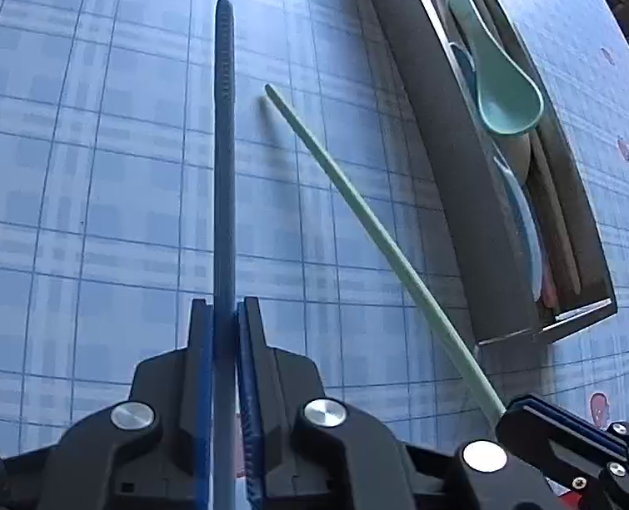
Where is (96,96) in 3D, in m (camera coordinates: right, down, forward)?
(-0.084, -0.061, 0.179)

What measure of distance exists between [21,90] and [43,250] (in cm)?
6.5

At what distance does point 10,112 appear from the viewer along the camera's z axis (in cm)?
15.8

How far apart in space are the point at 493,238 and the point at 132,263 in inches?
6.26

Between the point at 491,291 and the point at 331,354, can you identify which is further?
the point at 491,291

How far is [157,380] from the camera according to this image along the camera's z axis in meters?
0.090

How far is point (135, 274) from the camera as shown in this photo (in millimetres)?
169

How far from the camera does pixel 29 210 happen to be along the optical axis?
0.507 feet

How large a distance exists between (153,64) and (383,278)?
13.6 cm

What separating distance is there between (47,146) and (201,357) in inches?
4.57

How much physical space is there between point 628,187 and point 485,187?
0.287 m

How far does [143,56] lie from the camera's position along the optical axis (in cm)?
19.5

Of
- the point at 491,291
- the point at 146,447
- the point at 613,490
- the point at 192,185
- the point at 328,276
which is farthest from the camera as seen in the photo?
the point at 491,291

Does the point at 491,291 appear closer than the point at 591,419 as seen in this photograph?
Yes

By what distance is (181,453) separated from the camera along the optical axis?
0.244ft

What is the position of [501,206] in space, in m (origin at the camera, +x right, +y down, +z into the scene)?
(0.086, -0.020, 0.221)

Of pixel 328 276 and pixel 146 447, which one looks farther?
pixel 328 276

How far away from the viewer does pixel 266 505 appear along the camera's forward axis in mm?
72

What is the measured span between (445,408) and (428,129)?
141mm

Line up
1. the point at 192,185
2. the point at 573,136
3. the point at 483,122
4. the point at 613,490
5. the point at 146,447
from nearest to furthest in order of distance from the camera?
the point at 146,447 → the point at 613,490 → the point at 192,185 → the point at 483,122 → the point at 573,136

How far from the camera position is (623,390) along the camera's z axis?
1.048 feet

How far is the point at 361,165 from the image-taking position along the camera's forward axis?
0.239 m

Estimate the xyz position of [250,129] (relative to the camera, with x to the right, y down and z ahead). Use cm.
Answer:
(-2.7, -5.3, 21.3)
